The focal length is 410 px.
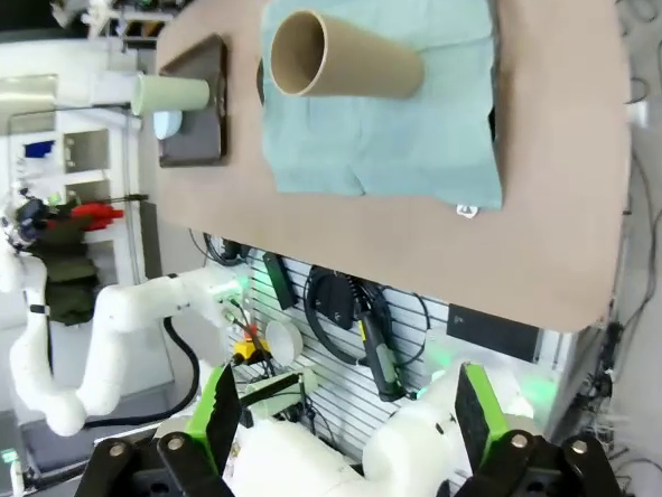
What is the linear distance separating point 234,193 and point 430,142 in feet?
1.58

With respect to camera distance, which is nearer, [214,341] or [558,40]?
[558,40]

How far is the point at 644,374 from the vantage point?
0.95m

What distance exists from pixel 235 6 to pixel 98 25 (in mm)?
2517

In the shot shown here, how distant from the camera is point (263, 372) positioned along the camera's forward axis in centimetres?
107.7

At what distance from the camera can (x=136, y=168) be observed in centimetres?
377.1

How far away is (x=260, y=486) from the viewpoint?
38.1 centimetres

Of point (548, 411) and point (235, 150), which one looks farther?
point (235, 150)

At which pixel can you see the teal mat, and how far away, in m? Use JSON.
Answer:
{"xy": [413, 137], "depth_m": 0.449}

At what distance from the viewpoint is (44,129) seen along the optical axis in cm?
297.7

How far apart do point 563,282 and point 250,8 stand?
0.70 meters

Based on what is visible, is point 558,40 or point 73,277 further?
point 73,277

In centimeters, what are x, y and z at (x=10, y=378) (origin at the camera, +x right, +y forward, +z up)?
(-337.2, 315.1, -133.0)

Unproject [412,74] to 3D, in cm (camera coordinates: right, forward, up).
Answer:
(8.9, 41.6, 19.3)

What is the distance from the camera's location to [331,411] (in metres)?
0.93

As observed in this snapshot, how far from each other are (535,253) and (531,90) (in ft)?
0.54

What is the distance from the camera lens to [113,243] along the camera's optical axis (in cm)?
380.1

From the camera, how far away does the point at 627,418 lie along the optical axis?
997 millimetres
